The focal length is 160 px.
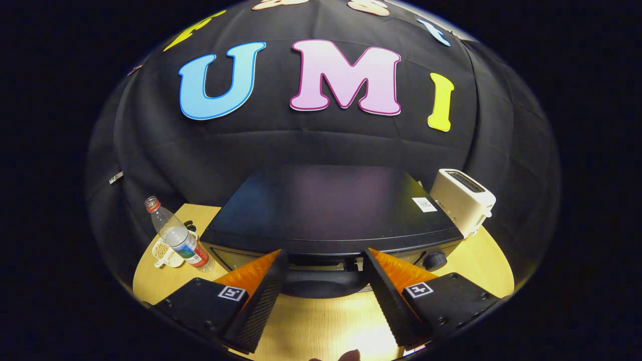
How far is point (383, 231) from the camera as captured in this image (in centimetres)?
16.4

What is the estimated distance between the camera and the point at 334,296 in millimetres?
127

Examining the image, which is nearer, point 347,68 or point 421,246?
point 421,246

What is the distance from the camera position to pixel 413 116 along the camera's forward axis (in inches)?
18.56

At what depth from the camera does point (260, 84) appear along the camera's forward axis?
1.190 ft

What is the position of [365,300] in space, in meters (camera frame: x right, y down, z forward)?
(0.074, 0.239, 0.228)

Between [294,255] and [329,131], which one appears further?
[329,131]

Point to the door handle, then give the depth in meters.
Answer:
[321,283], 0.124 meters

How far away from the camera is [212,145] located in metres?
0.434

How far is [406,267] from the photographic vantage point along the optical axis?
0.096 m

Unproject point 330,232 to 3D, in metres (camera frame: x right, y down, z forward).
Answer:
(0.006, 0.054, 0.165)

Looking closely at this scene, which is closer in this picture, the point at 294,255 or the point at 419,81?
the point at 294,255

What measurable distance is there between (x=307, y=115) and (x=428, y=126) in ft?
1.465

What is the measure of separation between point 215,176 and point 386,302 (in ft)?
2.010

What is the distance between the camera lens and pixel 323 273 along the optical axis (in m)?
0.131

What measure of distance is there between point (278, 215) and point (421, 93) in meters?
0.631

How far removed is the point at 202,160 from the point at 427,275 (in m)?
0.645

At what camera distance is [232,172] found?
49.6 cm
